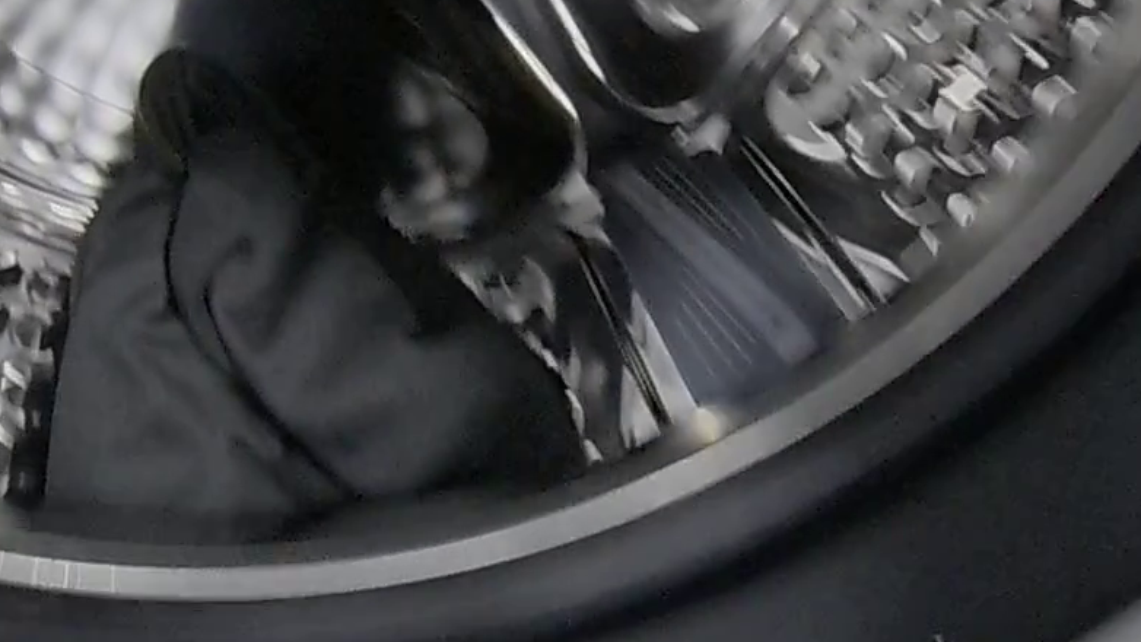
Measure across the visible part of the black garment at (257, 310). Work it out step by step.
True size ≈ 14.7 cm
Edges: (75, 282), (532, 354)
Apparent size = √((532 − 75)² + (354 − 282)²) = 463 px
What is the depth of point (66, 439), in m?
0.191
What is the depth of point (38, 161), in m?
0.280
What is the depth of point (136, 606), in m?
0.136
